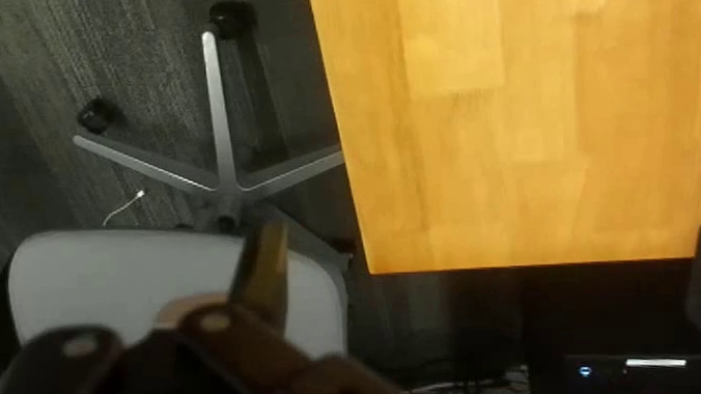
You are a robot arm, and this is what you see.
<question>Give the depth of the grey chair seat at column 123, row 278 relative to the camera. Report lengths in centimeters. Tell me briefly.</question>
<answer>Roughly 110.5 cm.</answer>
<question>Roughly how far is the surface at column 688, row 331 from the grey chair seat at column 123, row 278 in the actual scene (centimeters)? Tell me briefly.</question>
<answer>It's about 88.4 cm.</answer>
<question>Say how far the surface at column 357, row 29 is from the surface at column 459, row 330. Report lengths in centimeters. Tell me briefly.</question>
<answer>That's roughly 153.3 cm.</answer>
